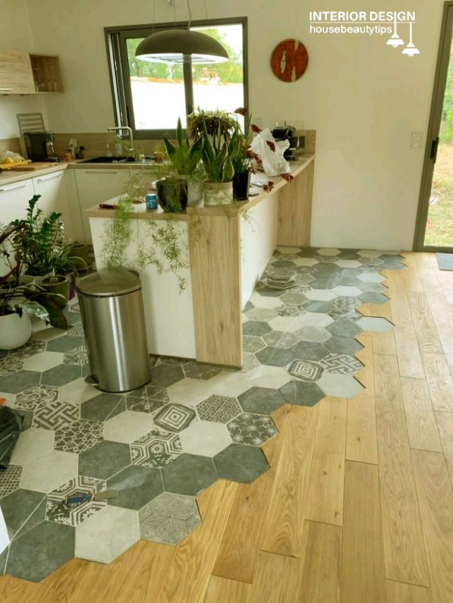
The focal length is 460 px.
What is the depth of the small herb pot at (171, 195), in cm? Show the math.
Endpoints: (172, 177), (171, 213)
Actual span ≈ 18.6 cm
Apparent span = √((172 − 171)² + (213 − 177)²) = 36 px
Distance from the camera = focal length × actual span / apparent span = 460 × 18.6 / 36 = 237.7 cm
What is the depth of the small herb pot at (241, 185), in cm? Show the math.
Endpoints: (241, 171), (241, 201)
Actual span ≈ 15.9 cm
Apparent span = 201 − 171 = 30 px
Distance from the camera = focal length × actual span / apparent span = 460 × 15.9 / 30 = 243.8 cm
